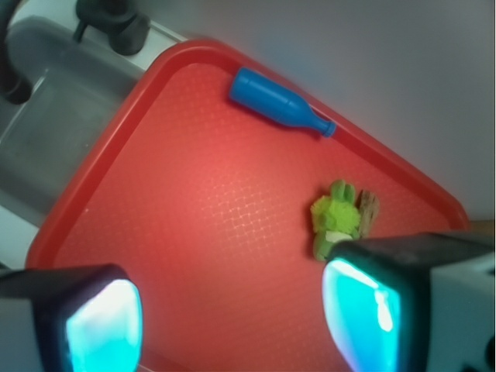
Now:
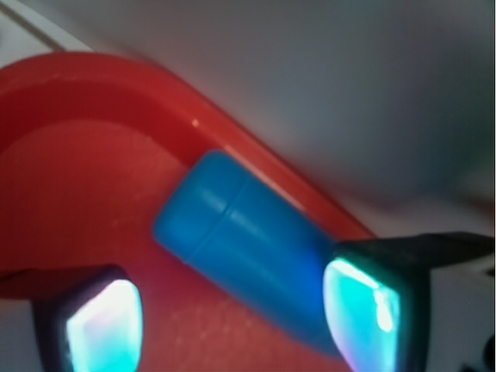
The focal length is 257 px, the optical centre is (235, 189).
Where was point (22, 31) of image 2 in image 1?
[154, 32]
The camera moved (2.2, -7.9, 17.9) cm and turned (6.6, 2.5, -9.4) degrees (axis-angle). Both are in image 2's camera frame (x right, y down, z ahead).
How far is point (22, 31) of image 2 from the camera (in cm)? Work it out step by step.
Same point in image 1: (154, 32)
Lens distortion: too large to triangulate
Depth by eye ≈ 10.0 cm
